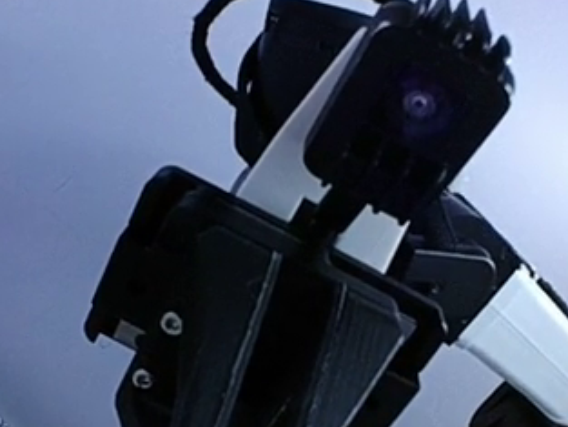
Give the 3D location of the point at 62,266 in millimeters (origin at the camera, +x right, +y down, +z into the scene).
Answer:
(-218, 51, 582)

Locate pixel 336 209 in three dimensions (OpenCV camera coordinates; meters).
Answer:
(0.015, -0.001, 0.174)

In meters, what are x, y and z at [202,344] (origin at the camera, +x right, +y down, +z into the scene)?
(-0.018, 0.029, 0.132)

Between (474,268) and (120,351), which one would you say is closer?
(474,268)

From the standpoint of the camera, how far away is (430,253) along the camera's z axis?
253 millimetres

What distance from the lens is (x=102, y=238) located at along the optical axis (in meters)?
0.583

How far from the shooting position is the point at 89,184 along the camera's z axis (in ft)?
1.896

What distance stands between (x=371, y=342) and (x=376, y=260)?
0.122 ft

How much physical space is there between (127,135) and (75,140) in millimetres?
53

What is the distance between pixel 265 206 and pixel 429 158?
5.6cm

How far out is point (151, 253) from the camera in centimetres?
16.9

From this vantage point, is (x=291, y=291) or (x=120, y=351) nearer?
(x=291, y=291)

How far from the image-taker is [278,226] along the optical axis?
17.8 cm

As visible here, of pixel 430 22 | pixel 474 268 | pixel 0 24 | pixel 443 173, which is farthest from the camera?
pixel 0 24

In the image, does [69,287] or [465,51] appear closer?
[465,51]

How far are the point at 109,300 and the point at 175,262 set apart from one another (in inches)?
1.23

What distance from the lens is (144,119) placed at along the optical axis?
1.892 ft

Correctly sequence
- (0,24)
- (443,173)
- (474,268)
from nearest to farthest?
1. (443,173)
2. (474,268)
3. (0,24)

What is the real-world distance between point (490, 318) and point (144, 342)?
197 millimetres

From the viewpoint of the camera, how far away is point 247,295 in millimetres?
145

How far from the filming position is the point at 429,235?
10.32 inches

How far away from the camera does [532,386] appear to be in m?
0.362
